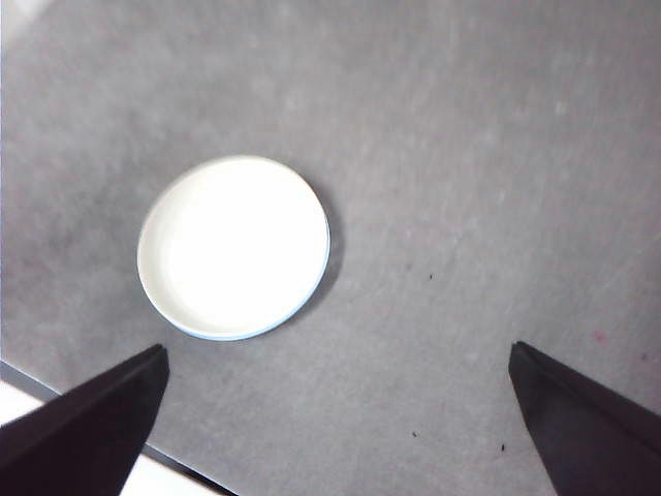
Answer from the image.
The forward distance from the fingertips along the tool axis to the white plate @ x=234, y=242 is 37.3 cm.
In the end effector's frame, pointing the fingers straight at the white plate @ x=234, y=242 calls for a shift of 11.4 cm left and 10.8 cm down.
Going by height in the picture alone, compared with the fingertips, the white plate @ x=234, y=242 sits higher.
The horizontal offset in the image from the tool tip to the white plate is 11.4 cm left.
